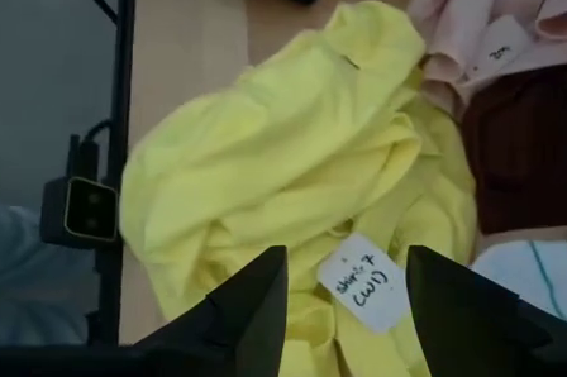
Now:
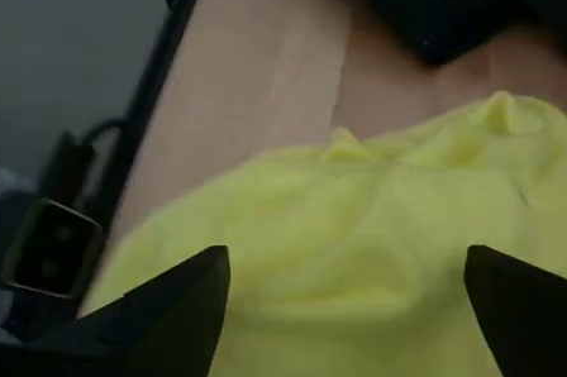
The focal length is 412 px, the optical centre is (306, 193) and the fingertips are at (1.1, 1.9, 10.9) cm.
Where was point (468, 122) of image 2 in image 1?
[325, 29]
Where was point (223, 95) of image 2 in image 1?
[172, 73]
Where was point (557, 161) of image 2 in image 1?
[382, 35]
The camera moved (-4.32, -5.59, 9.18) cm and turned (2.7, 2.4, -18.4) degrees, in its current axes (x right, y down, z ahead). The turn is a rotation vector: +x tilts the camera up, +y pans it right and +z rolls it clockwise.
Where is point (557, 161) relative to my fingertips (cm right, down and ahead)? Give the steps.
Match in image 1: (382, 35)
Lens distortion: small
Corrected for the turn = (382, 35) rotated by (-2.7, -2.4, 18.4) degrees = (405, 86)
Disparity in x = 405 − 557 = -152 px
Pixels from centre = 405 − 306 = 99 px
Depth = (focal length × move right − pixels from centre × move ahead) / disparity = (412 × (-4.32) − 99 × 9.18) / (-152) = (-1779.84 − 908.82) / (-152) = -2688.66 / (-152) = 17.7 cm
Right of the camera = (x − centre x) × depth / focal length = (557 − 306) × 17.7 / 412 = 10.8 cm
Down from the camera = (y − centre y) × depth / focal length = (161 − 193) × 17.7 / 412 = -1.4 cm
Offset = (right, down, depth) − fingertips = (10.8, -1.4, 17.7) − (1.1, 1.9, 10.9) = (9.7, -3.3, 6.8) cm
Between the fingers? no
